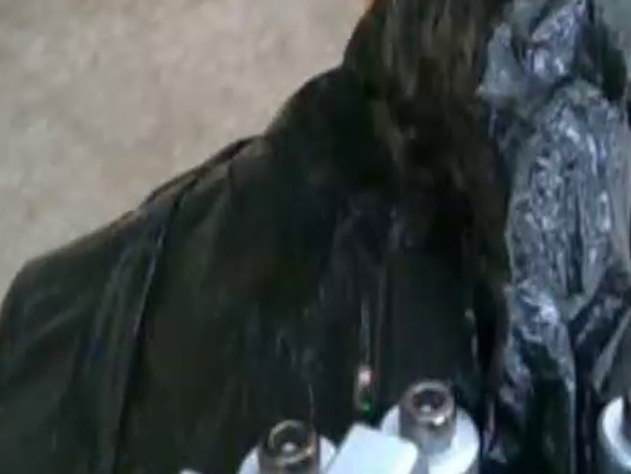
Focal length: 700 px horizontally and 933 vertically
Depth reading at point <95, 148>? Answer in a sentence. The depth is 41.6 centimeters.
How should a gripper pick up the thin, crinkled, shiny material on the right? Pinch a loose fold gently and lift slowly so that it doesn't tear.
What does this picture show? A close-up of dark, folded material beside shiny crinkled material, with metal-tipped white gripper parts at the bottom edge and a pale beige surface behind.
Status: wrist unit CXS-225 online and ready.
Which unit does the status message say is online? Wrist unit CXS-225
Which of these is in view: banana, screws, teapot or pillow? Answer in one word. Screws
